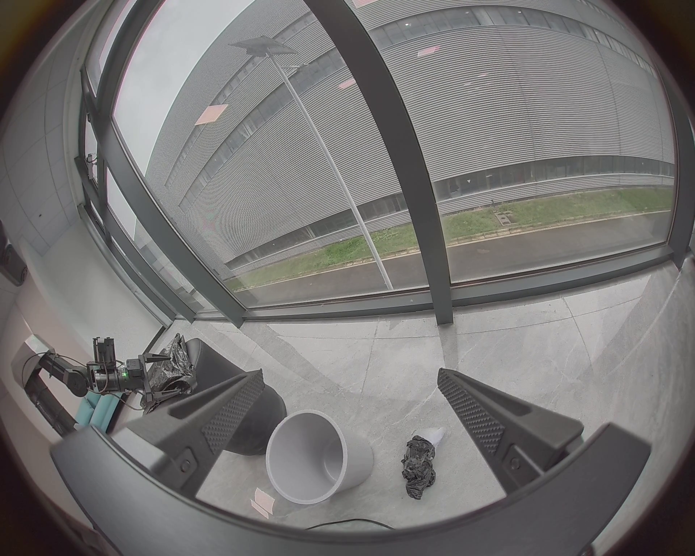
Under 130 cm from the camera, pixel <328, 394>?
Yep
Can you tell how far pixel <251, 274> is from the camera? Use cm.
108.0
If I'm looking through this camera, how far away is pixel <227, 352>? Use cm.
121.4
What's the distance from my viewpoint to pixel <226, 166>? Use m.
0.617
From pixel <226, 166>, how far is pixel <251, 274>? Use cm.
64.1
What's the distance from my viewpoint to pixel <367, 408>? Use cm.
56.9
